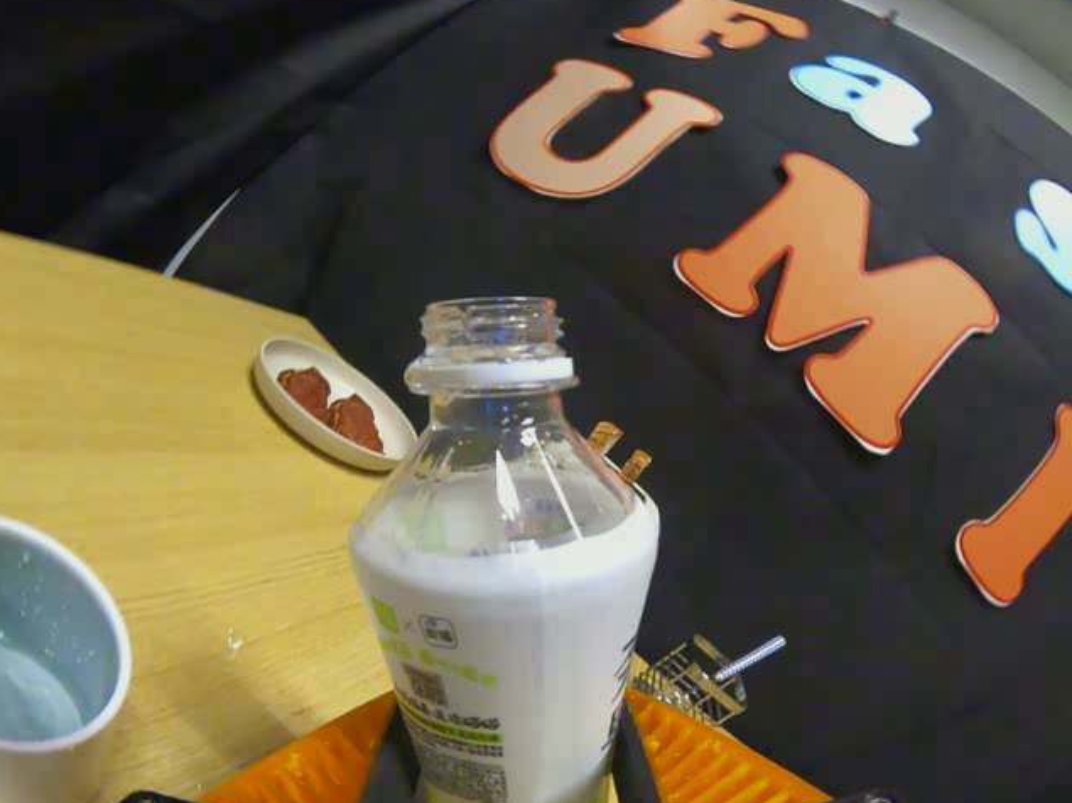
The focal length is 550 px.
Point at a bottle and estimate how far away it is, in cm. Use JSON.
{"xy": [500, 542], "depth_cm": 8.5}
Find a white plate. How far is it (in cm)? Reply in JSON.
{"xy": [282, 351], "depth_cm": 51.4}
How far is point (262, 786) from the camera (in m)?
0.086
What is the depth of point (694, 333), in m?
0.591
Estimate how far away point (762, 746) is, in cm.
54.9
